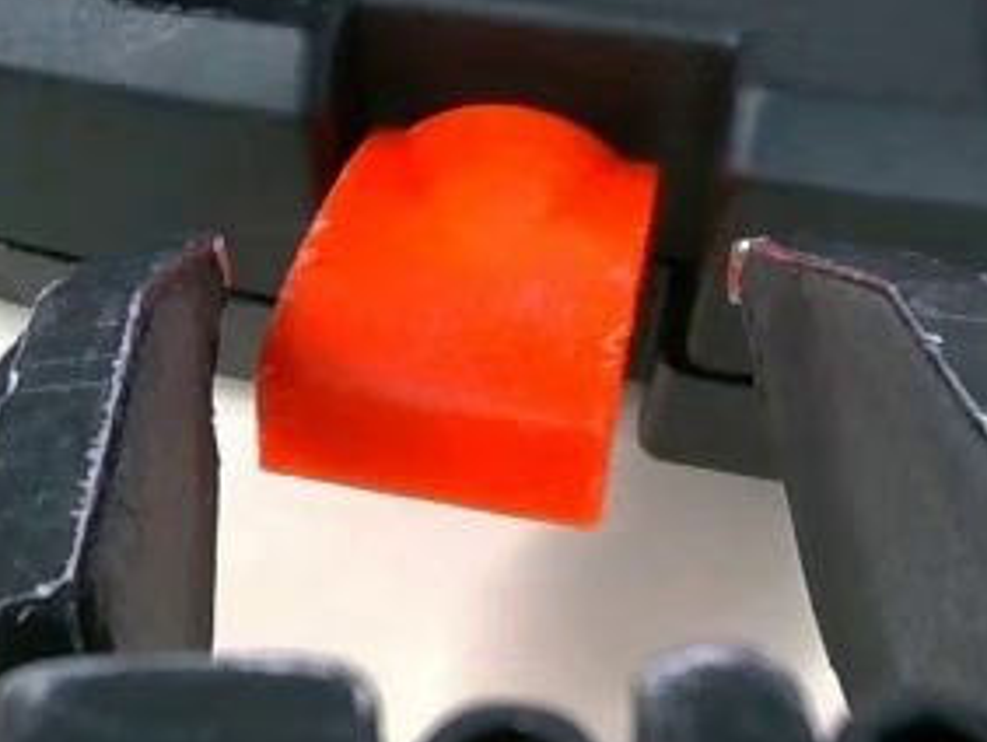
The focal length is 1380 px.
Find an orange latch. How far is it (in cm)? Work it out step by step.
Position in the image: (463, 313)
Endpoints: (288, 269), (636, 333)
Size in pixels = sqrt((636 - 288)^2 + (333 - 269)^2) = 354 px
Actual size: about 3.0 cm
Distance = focal length * actual size / size in pixels = 1380 * 3.0 / 354 = 11.7 cm
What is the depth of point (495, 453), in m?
0.11
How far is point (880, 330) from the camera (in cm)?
8.3
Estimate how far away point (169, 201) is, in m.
0.15
